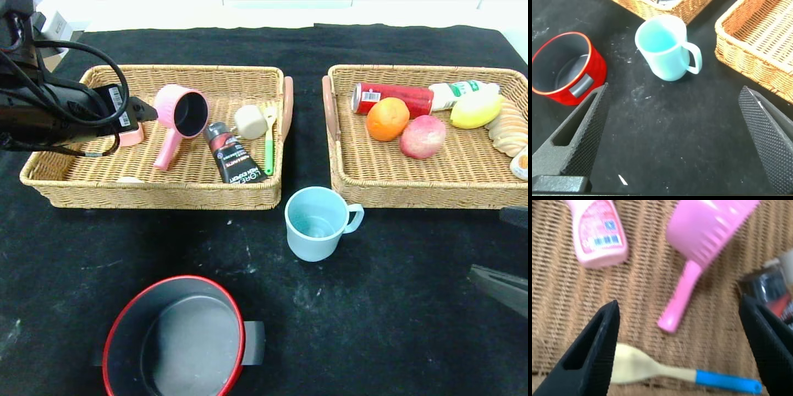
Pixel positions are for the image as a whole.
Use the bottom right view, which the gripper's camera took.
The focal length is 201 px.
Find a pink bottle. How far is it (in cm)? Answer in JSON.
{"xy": [597, 231], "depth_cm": 20.2}
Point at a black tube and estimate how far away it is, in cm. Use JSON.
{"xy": [773, 293], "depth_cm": 20.6}
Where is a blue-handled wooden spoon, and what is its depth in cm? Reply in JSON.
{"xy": [673, 375], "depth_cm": 20.9}
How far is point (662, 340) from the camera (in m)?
0.23
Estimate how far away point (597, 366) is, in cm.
8.1
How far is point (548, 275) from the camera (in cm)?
22.1
